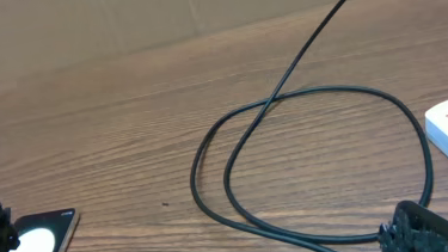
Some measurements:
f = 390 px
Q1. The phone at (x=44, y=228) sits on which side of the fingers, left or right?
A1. left

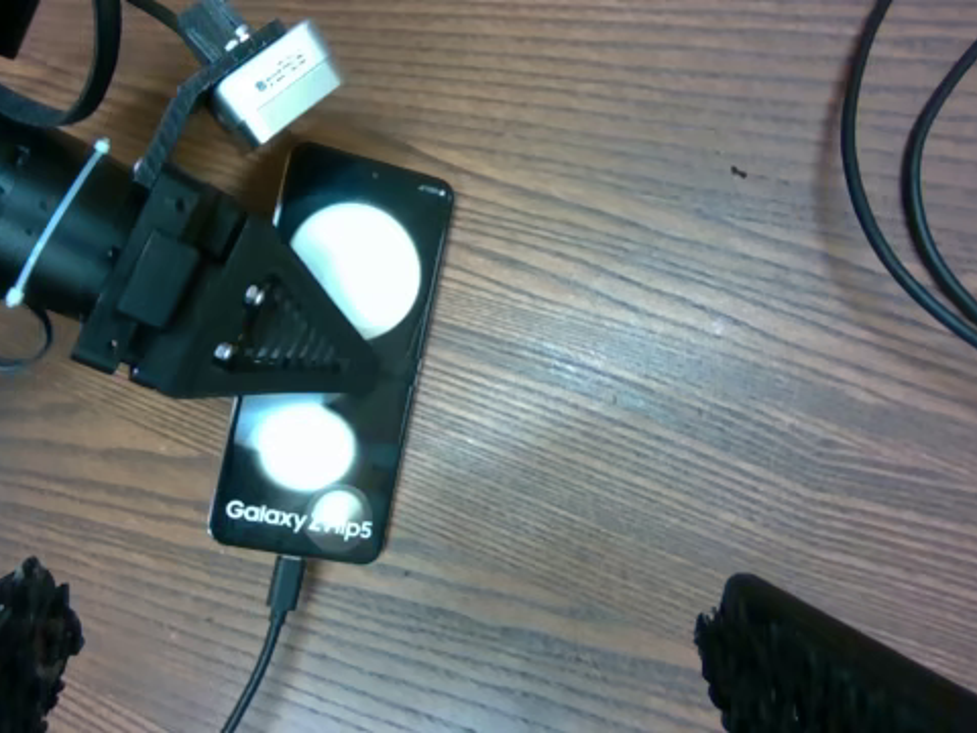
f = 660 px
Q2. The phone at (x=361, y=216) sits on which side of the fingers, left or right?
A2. left

